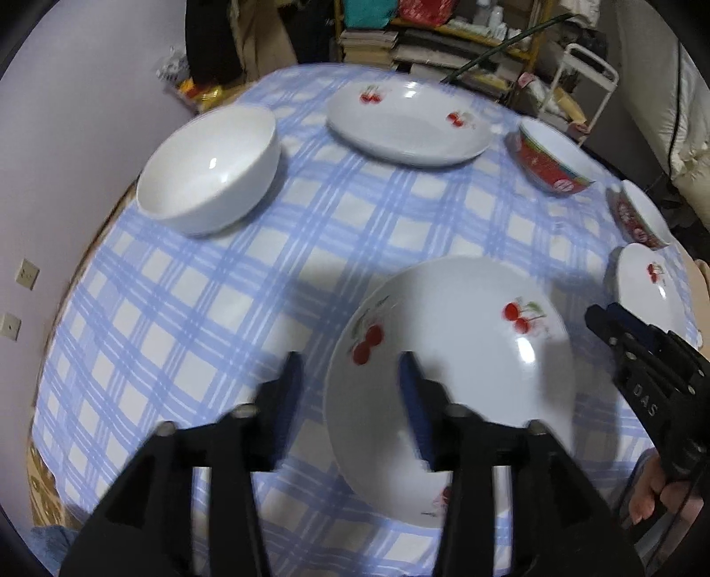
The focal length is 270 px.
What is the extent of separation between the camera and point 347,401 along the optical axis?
158 mm

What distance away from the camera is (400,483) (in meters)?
0.140

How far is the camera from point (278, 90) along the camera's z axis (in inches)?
12.83

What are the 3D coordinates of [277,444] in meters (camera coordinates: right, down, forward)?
(-0.022, 0.045, 0.069)

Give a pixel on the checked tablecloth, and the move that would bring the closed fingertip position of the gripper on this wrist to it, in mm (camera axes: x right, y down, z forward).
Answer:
(213,311), offset (-106, -18, 61)

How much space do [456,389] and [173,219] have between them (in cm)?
23.2

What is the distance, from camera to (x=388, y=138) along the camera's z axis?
0.265 m

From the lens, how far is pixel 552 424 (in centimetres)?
14.8

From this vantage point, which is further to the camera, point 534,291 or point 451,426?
point 534,291

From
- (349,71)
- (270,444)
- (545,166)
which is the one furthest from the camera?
(349,71)

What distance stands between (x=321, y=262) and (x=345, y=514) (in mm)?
186

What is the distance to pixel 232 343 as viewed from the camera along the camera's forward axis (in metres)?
0.183

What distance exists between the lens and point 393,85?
0.959 feet

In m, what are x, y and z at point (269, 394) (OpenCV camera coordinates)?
(-0.028, 0.036, 0.086)

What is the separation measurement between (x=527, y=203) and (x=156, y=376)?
375 millimetres

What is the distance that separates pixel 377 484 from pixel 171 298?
0.211 meters

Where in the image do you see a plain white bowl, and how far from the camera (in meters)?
[209, 169], 0.238 meters

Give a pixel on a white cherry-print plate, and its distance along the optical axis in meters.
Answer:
[448,355], 0.180 meters

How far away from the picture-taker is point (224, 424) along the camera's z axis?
0.220ft

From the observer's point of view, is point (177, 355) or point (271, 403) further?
point (177, 355)
